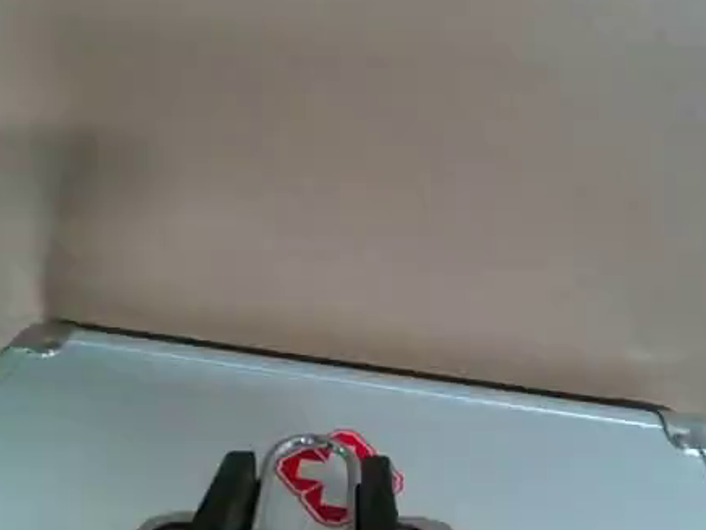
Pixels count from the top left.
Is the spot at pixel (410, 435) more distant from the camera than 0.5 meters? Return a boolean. False
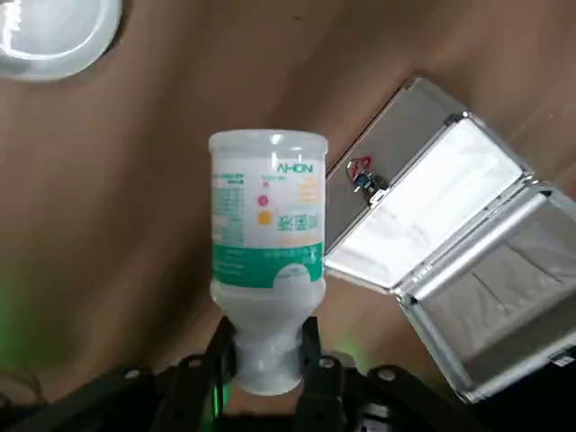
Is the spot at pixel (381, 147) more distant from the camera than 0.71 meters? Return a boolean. False
